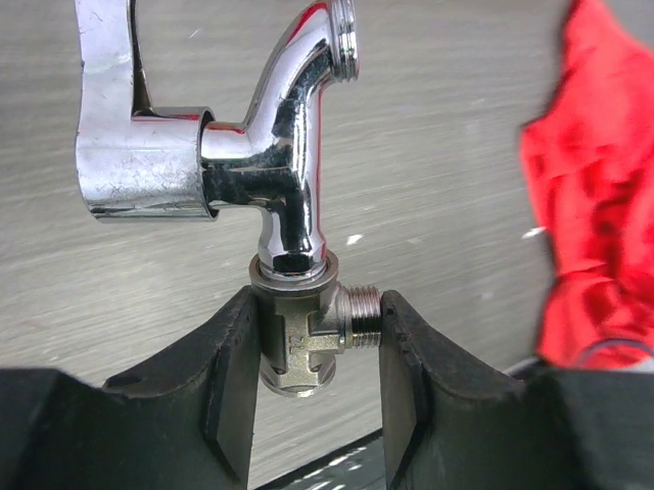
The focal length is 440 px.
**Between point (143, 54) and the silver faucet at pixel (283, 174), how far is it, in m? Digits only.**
0.20

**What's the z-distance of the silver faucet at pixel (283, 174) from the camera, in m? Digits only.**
0.10

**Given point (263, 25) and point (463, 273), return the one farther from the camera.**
point (463, 273)

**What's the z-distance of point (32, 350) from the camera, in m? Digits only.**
0.26

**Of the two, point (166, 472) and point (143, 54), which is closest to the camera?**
point (166, 472)

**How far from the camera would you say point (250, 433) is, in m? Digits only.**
0.11

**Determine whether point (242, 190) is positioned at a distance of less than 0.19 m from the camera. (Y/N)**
Y

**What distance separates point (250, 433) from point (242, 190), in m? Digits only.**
0.06

